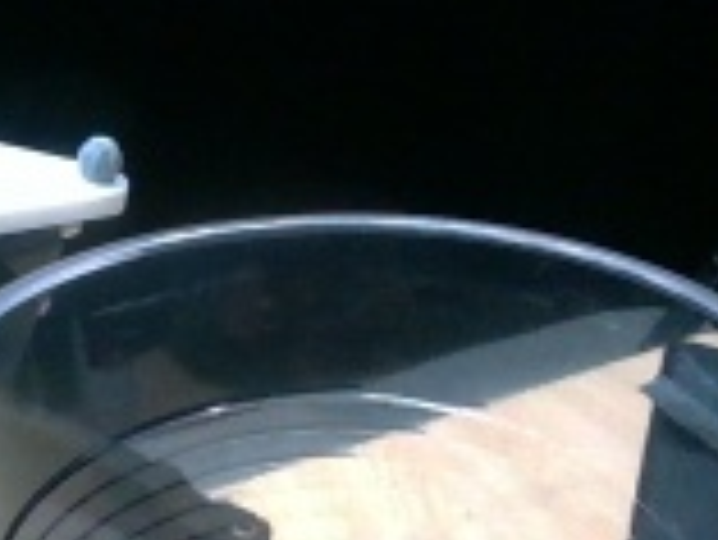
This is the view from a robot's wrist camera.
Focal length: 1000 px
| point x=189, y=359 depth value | 0.14 m |
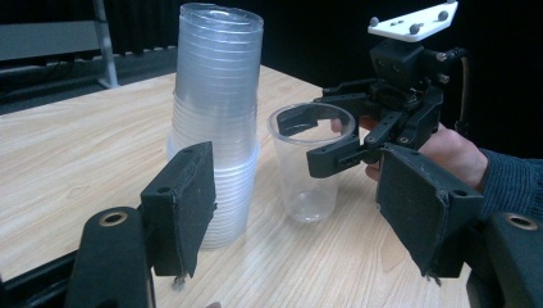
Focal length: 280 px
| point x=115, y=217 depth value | 0.07 m |
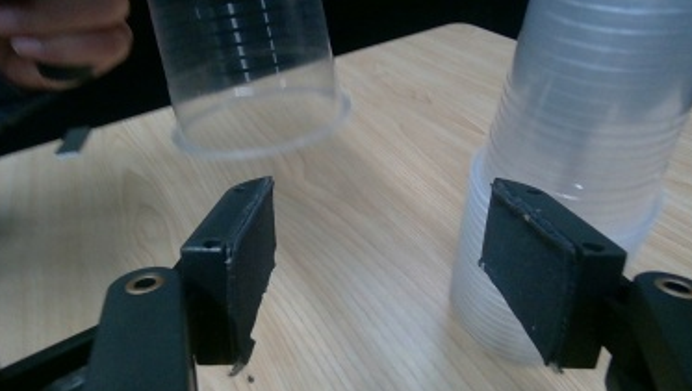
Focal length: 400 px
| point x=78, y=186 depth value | 0.33 m |
